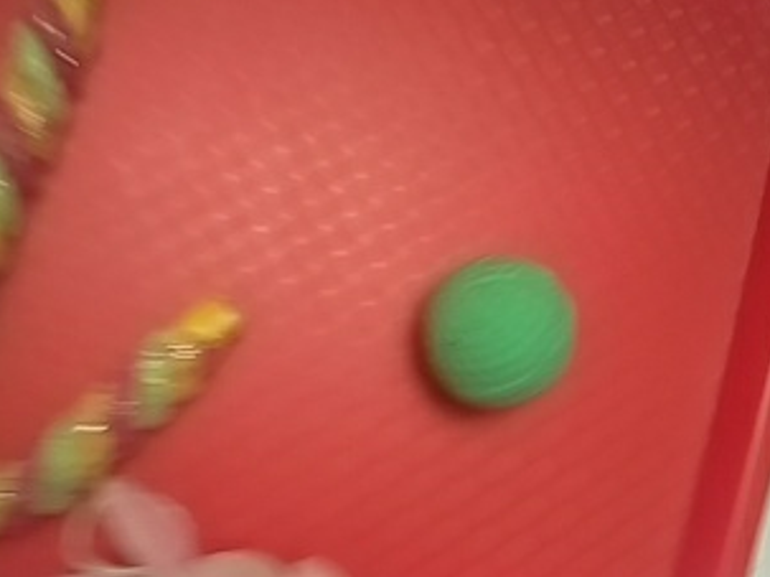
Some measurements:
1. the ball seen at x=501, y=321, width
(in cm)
4.1 cm
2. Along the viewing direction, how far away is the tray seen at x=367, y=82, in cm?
24.5 cm
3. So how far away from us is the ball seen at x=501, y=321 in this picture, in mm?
222 mm
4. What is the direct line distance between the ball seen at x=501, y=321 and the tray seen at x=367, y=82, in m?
0.083 m
